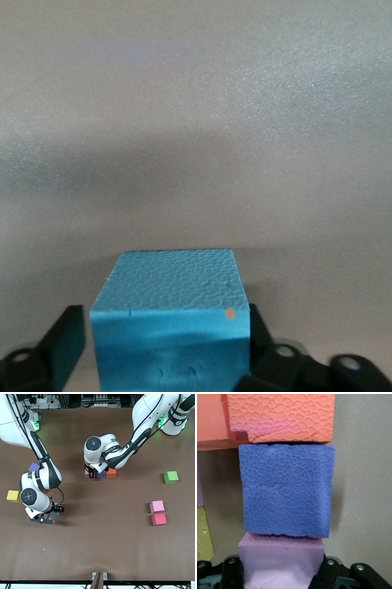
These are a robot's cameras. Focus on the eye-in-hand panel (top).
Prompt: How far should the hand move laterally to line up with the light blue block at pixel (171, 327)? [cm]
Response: right 0.6

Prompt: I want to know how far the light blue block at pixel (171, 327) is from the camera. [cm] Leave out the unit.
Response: 11.3

